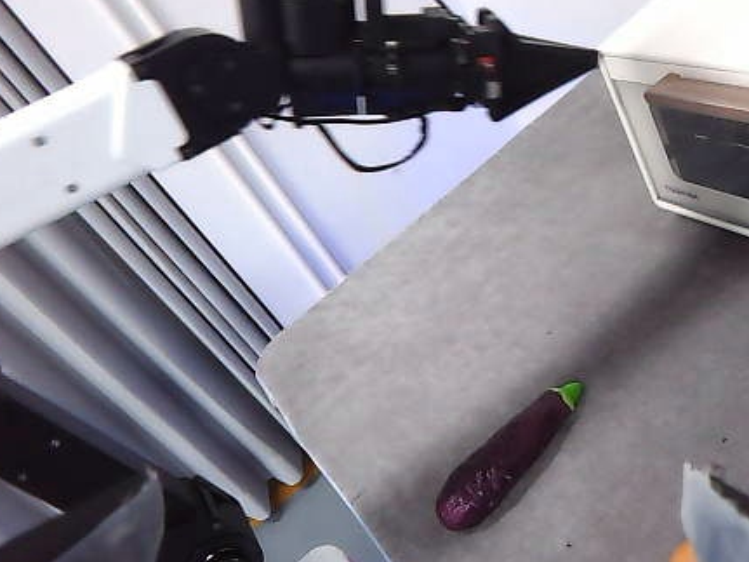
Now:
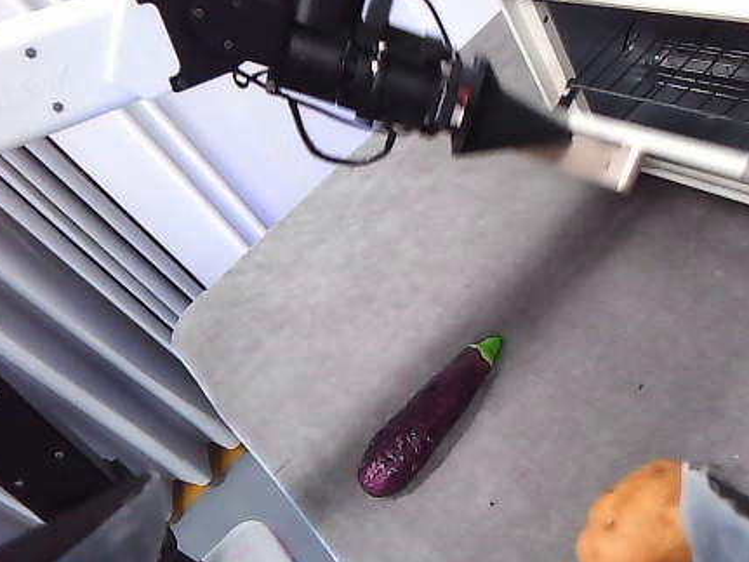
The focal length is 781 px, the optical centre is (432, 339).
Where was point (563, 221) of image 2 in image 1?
[648, 275]
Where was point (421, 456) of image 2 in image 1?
[498, 494]
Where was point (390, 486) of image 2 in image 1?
[466, 520]
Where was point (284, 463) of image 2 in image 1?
[360, 492]
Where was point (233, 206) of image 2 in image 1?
[314, 247]
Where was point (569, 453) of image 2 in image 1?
[648, 500]
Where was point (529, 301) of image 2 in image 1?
[611, 350]
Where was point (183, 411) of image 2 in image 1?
[249, 442]
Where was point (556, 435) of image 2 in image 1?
[636, 482]
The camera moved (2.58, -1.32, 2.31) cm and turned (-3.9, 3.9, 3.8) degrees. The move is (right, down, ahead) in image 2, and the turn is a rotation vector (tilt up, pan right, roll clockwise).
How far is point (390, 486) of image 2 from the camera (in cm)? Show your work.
In image 1: (466, 520)
Lens distortion: small
With the camera's turn undone = (466, 520) rotated by (3.9, -3.9, -3.8) degrees = (423, 464)
Parallax in x = 423 − 390 = 33 px
Pixels from centre = 423 − 432 = -9 px
Depth = (focal length × move right − pixels from centre × move ahead) ÷ parallax = (781 × 2.58 − (-9) × 2.31) ÷ 33 = (2014.98 − (-20.79)) ÷ 33 = 2035.77 ÷ 33 = 61.7 cm
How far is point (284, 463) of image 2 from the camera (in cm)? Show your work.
In image 1: (360, 492)
Lens distortion: small
With the camera's turn undone = (360, 492) rotated by (3.9, -3.9, -3.8) degrees = (316, 445)
Parallax in x = 316 − 284 = 32 px
Pixels from centre = 316 − 432 = -116 px
Depth = (focal length × move right − pixels from centre × move ahead) ÷ parallax = (781 × 2.58 − (-116) × 2.31) ÷ 32 = (2014.98 − (-267.96)) ÷ 32 = 2282.94 ÷ 32 = 71.3 cm
